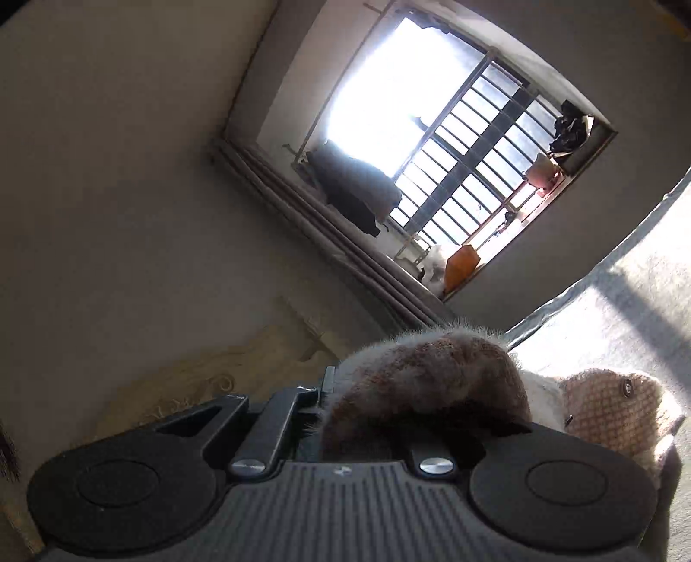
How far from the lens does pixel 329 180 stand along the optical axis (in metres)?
2.07

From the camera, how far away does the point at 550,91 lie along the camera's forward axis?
54.88 inches

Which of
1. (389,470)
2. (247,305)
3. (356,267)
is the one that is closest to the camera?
(389,470)

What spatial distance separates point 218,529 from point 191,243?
69.39 inches

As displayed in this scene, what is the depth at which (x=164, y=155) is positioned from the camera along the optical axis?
5.008 feet

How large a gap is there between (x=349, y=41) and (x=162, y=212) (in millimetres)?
1586

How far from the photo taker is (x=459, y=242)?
2.37 meters

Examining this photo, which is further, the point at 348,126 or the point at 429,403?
the point at 348,126

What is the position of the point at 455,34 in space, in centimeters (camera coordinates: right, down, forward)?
(70.0, -177.0, 153.2)

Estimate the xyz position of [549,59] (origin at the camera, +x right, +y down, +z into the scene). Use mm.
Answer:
(904, -1090, 949)

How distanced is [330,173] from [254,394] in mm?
1492

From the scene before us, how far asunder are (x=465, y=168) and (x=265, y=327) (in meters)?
1.69

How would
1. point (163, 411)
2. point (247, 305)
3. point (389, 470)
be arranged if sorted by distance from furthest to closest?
point (247, 305), point (163, 411), point (389, 470)

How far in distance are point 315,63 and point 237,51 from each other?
495 millimetres

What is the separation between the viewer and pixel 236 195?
1.88 meters

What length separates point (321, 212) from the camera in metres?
1.86

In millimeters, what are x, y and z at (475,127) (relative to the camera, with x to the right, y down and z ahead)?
(839, -1154, 1840)

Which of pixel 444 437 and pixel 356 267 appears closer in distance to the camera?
pixel 444 437

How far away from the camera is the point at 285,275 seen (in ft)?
5.75

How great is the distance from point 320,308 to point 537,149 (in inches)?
69.50

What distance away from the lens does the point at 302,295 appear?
173.5 cm

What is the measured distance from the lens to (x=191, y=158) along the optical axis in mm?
1752

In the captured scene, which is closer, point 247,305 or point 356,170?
point 247,305
